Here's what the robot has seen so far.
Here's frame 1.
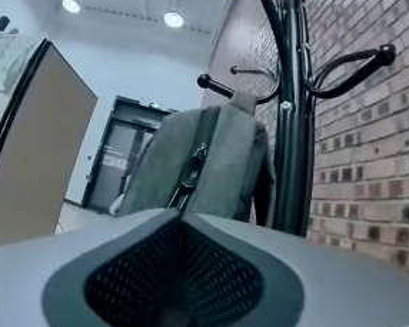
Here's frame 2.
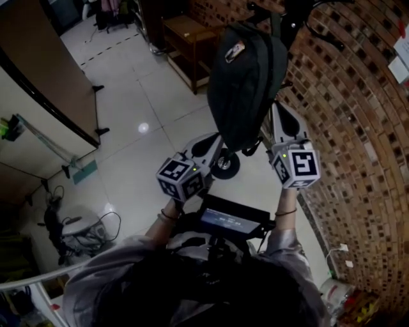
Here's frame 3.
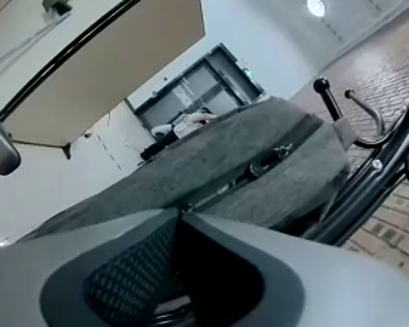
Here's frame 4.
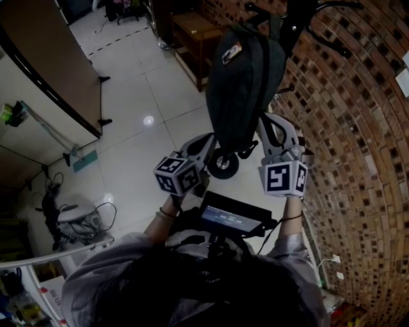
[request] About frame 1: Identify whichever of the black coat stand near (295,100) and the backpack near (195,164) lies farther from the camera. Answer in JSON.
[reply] {"answer": "black coat stand"}
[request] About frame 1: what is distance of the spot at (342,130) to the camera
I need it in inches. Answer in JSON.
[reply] {"answer_in": 28.8}
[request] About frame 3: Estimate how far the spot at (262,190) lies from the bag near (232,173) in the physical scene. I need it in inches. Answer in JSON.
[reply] {"answer_in": 0.9}
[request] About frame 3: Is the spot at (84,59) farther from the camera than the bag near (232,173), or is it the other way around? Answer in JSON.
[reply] {"answer": "spot at (84,59)"}
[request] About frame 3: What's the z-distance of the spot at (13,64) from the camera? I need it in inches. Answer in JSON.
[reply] {"answer_in": 37.1}
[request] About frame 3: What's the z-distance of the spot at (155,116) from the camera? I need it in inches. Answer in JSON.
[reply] {"answer_in": 187.2}
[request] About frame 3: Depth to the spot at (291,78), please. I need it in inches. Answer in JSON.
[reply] {"answer_in": 175.8}
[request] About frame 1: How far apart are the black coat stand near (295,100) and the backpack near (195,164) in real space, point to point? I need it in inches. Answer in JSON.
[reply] {"answer_in": 7.0}
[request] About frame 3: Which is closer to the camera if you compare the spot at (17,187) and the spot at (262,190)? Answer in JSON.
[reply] {"answer": "spot at (262,190)"}
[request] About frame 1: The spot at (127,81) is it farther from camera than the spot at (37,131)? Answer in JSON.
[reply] {"answer": true}
